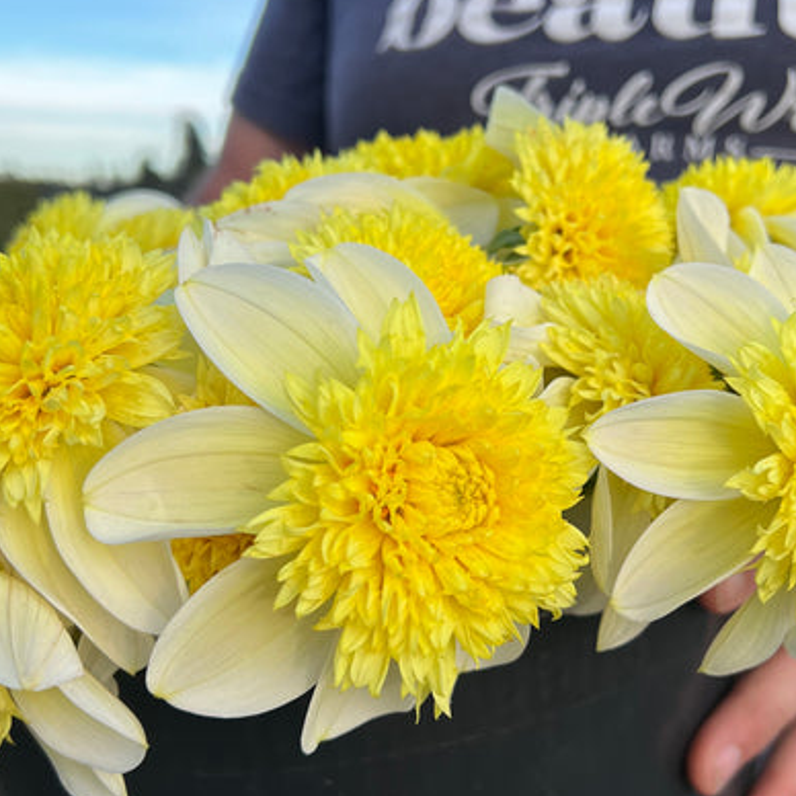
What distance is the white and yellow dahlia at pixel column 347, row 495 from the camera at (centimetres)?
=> roughly 35 cm
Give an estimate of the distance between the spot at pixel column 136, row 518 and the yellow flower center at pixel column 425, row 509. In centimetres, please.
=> roughly 7 cm
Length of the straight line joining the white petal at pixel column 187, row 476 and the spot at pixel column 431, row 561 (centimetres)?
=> roughly 6 cm
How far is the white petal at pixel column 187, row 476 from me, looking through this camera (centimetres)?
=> roughly 36 cm
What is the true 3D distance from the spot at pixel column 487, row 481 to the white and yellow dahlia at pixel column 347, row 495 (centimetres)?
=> roughly 3 cm
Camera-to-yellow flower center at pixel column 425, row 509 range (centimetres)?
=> roughly 36 cm
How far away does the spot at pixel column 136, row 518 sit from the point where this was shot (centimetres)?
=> roughly 36 cm
